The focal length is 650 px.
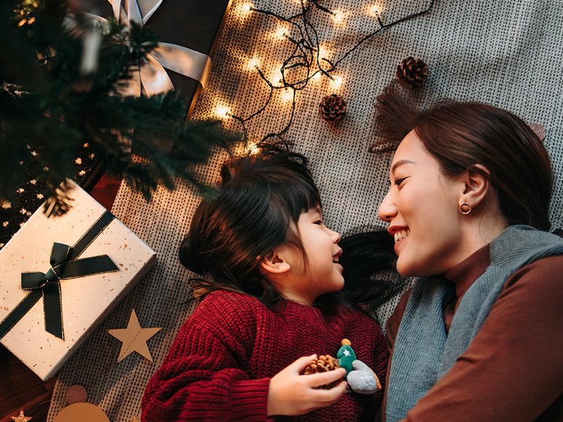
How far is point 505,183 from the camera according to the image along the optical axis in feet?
3.94

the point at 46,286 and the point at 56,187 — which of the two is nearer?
the point at 56,187

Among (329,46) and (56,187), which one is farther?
(329,46)

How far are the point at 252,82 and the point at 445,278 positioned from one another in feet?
2.01

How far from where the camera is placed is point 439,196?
1.19m

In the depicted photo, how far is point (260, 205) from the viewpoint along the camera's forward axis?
126cm

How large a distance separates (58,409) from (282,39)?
967 millimetres

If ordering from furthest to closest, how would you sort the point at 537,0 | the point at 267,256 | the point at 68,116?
the point at 537,0 → the point at 267,256 → the point at 68,116

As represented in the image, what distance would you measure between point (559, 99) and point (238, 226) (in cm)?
78

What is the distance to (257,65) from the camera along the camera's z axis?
4.91 feet

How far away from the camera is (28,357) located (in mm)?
1302

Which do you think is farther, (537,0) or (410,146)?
(537,0)

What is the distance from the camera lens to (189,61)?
136 cm

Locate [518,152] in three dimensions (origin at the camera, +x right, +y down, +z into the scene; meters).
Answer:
(0.44, -0.11, 1.22)

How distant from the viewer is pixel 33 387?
4.58 feet

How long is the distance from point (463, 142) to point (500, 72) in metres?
0.37

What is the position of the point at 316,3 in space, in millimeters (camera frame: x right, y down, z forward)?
(80, -482, 1507)

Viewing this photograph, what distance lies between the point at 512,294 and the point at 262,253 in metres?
0.45

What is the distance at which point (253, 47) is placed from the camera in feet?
4.94

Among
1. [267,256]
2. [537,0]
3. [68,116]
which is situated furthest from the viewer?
[537,0]

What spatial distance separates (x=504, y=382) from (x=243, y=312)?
1.51 ft

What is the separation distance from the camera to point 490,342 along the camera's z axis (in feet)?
3.47

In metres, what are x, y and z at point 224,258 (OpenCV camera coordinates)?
(-0.11, 0.09, 1.28)
